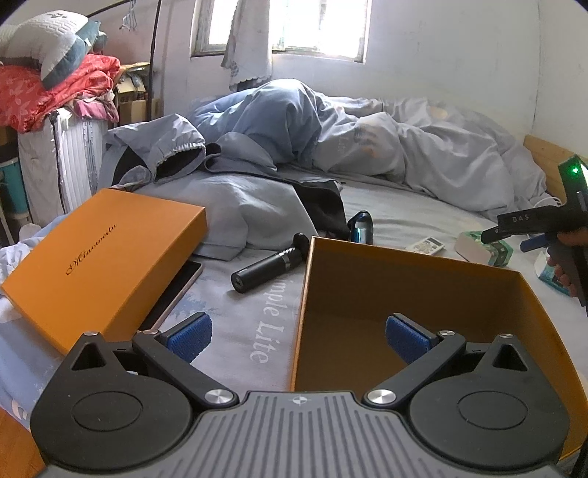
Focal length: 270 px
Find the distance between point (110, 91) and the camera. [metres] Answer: Relative to the camera, point (110, 91) sits at a depth of 0.736 m.
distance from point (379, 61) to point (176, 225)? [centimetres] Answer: distance from point (379, 61) to point (176, 225) is roughly 121.0 cm
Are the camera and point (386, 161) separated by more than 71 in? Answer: no
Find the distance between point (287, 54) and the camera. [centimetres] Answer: The z-distance from the camera to point (287, 54) is 104.0 cm.
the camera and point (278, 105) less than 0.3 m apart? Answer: no
